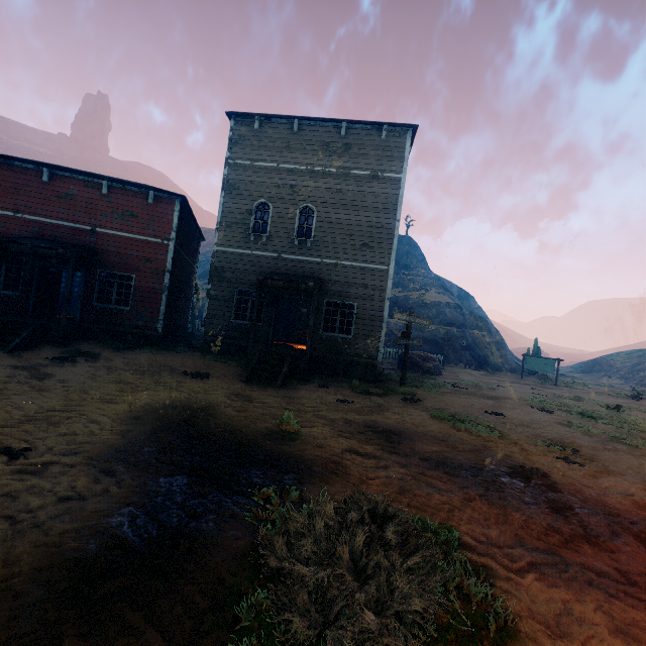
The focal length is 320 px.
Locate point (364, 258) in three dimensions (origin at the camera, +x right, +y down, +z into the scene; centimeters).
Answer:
(181, -276, 1393)

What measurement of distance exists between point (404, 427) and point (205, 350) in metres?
10.0

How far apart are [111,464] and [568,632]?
493 centimetres

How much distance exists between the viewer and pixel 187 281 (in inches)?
749

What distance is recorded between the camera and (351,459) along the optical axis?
5.32 meters

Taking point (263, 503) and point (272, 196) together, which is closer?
point (263, 503)

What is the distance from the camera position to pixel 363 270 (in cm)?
1392

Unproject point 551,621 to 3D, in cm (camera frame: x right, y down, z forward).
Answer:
(190, 247, 268)

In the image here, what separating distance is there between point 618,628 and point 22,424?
7.42m

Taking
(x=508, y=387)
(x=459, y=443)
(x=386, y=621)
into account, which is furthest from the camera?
(x=508, y=387)

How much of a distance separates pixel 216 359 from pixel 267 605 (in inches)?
436

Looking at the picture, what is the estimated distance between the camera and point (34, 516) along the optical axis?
2.94 m

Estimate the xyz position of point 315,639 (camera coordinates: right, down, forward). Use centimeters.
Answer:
(-5, 211, 216)

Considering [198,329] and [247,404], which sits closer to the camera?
[247,404]

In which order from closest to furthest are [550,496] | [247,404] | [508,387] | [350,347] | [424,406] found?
[550,496], [247,404], [424,406], [350,347], [508,387]

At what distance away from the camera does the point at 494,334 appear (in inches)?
1373

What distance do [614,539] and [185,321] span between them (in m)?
20.6

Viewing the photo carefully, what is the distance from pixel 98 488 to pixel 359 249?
1224cm

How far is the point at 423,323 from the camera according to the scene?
1369 cm

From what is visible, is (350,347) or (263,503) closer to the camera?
(263,503)

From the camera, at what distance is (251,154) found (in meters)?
14.6

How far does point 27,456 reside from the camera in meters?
4.00

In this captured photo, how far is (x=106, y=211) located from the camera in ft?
45.1
